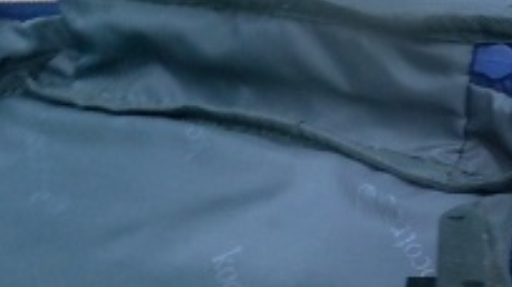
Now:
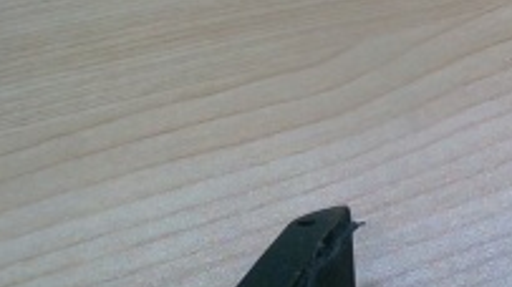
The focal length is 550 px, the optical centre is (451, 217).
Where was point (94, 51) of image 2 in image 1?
out of view
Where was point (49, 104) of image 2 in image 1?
out of view
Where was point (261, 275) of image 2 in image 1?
on the gripper
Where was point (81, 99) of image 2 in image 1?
out of view
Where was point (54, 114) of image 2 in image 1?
out of view
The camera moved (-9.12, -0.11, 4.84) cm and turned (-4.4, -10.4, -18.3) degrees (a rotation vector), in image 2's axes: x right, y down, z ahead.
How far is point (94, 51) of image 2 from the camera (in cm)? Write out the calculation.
Match in image 1: out of view, so can't triangulate
Estimated depth ≈ 14.6 cm
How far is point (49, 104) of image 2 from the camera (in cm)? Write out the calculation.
Match in image 1: out of view, so can't triangulate
Estimated depth ≈ 13.6 cm
